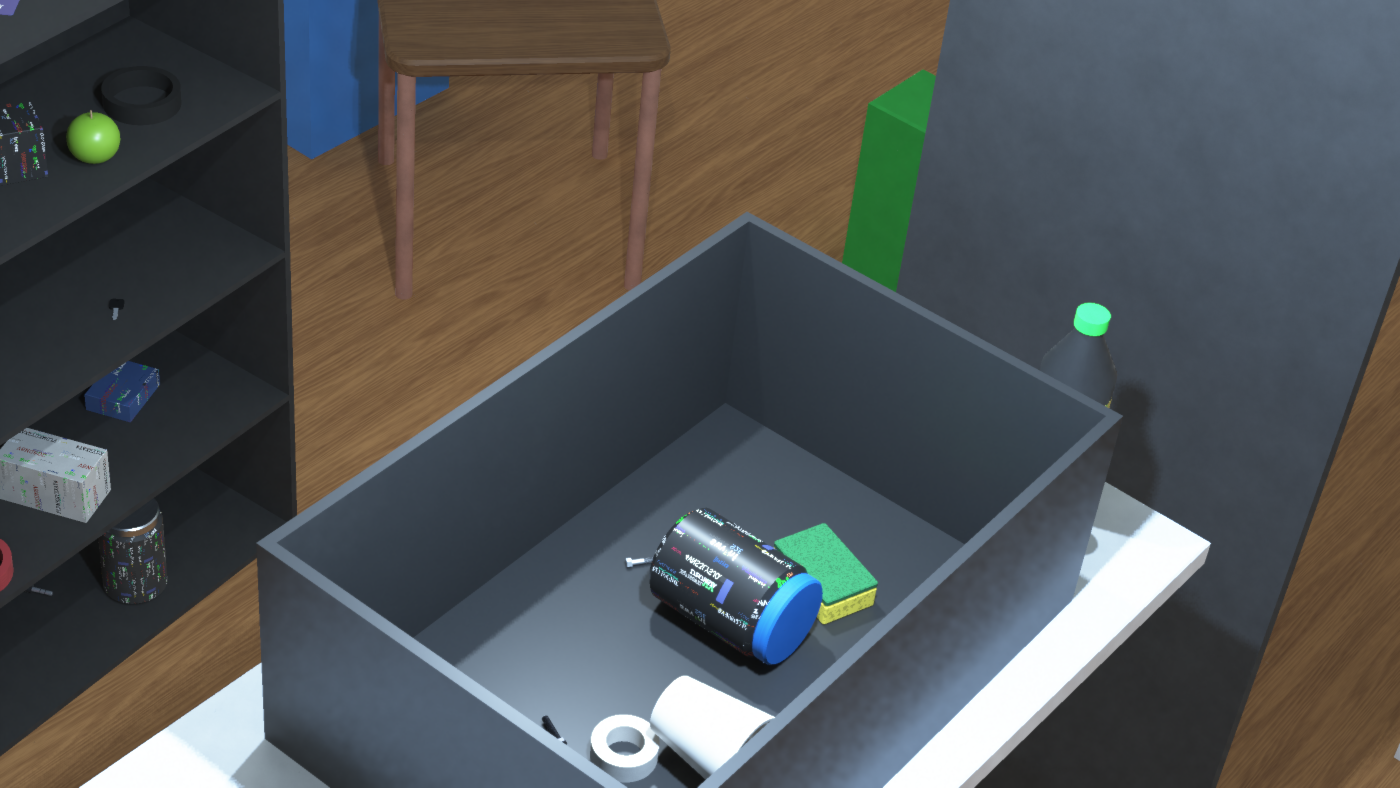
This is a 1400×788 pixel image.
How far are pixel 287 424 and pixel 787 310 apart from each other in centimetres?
131.8

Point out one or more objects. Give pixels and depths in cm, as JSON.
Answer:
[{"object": "jar", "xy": [735, 586], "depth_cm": 196.0}]

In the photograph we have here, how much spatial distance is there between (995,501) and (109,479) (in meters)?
1.412

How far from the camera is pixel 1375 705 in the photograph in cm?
334.2

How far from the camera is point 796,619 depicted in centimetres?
198.0

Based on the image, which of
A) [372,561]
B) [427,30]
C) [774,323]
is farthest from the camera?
[427,30]

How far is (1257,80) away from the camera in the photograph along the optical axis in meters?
2.187

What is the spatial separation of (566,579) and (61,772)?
1248 mm

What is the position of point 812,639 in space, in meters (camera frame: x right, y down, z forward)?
(0.097, 0.212, 2.032)

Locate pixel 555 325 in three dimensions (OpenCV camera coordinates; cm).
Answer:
(-23.5, -11.2, 382.4)

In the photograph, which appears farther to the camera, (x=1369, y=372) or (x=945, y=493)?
(x=1369, y=372)

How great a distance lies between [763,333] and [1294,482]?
1.957 feet

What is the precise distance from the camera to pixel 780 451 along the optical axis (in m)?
2.215

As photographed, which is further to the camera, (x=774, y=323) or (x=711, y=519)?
(x=774, y=323)

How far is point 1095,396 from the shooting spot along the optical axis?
2.096m

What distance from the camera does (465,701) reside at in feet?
5.476

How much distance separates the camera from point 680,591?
1987 millimetres

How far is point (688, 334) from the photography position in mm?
2131
